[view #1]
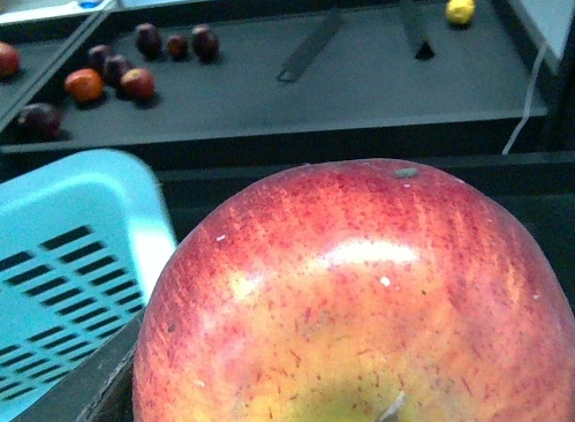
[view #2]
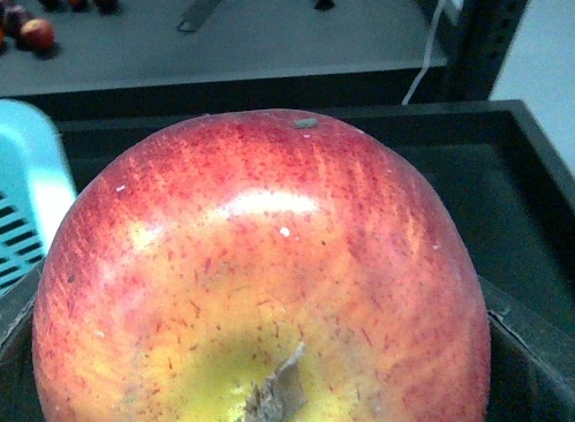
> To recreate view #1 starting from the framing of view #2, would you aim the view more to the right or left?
Left.
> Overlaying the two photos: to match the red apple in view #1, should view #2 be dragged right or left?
Right.
